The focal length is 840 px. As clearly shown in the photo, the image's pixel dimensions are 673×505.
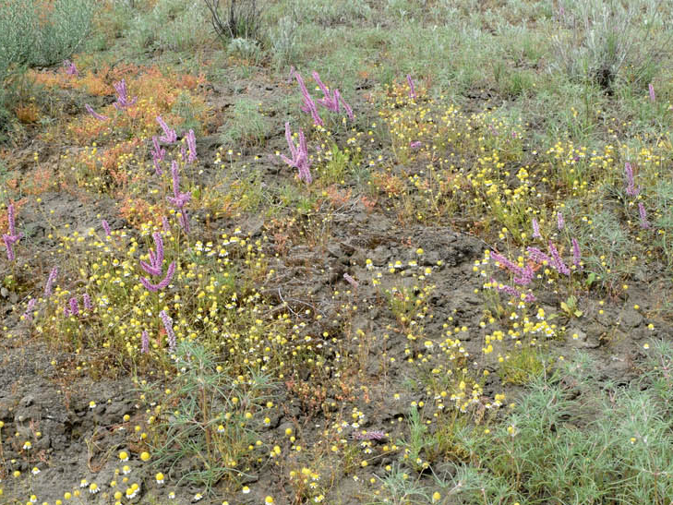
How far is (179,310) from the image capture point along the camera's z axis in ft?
15.5

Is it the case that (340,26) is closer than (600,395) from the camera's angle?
No

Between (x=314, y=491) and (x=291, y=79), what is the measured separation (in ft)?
18.1

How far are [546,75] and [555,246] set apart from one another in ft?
11.5

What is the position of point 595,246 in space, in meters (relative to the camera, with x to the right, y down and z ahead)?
(1.61, -0.04, 5.19)

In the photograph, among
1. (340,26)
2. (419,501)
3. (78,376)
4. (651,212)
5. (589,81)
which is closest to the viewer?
(419,501)

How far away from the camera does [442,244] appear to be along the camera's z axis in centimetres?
536

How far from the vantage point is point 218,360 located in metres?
4.41

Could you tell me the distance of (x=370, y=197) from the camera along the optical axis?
5.89m

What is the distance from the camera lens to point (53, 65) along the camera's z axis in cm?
873

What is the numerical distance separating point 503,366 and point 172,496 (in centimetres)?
173

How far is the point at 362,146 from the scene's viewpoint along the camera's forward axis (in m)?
6.65

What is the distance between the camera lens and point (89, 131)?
700cm

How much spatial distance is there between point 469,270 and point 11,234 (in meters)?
2.85

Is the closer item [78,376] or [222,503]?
[222,503]

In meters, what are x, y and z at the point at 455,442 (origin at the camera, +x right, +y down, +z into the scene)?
(0.53, 0.85, 3.70)

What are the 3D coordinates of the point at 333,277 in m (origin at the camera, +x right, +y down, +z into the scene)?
(-0.02, 0.15, 5.04)

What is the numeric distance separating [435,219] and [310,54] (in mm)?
4024

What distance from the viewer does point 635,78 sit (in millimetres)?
7699

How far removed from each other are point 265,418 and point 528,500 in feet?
4.25

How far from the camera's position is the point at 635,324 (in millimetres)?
4584

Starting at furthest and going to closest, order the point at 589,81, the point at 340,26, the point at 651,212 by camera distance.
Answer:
1. the point at 340,26
2. the point at 589,81
3. the point at 651,212

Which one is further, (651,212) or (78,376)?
(651,212)
